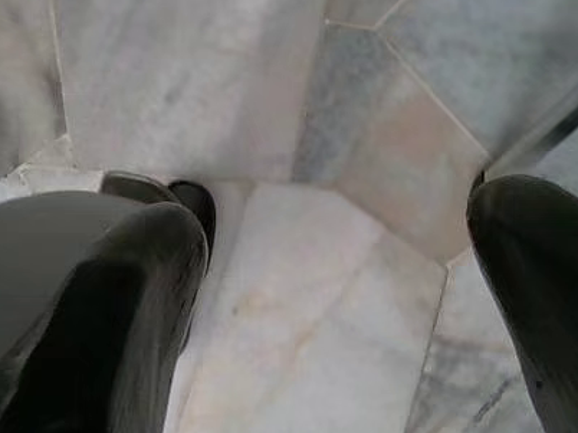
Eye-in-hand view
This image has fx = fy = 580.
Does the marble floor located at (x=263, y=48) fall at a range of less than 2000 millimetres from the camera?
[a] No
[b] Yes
[b] Yes
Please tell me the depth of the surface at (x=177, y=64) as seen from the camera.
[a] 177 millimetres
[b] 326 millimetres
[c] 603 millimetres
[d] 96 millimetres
[c] 603 millimetres
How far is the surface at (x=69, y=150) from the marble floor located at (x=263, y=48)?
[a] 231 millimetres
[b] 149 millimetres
[a] 231 millimetres
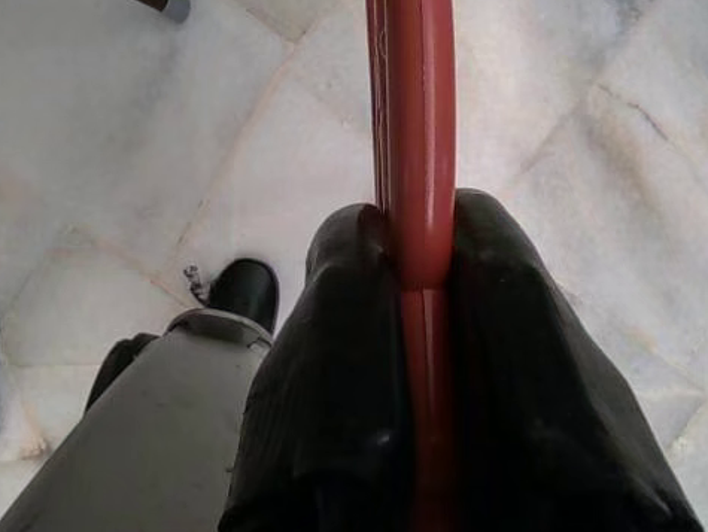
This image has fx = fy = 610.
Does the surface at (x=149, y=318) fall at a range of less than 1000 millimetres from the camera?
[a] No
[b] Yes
[b] Yes
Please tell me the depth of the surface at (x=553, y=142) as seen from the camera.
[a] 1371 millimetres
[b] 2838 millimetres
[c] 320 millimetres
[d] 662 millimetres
[d] 662 millimetres
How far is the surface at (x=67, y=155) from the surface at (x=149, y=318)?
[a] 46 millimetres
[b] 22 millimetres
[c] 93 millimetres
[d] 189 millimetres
[d] 189 millimetres
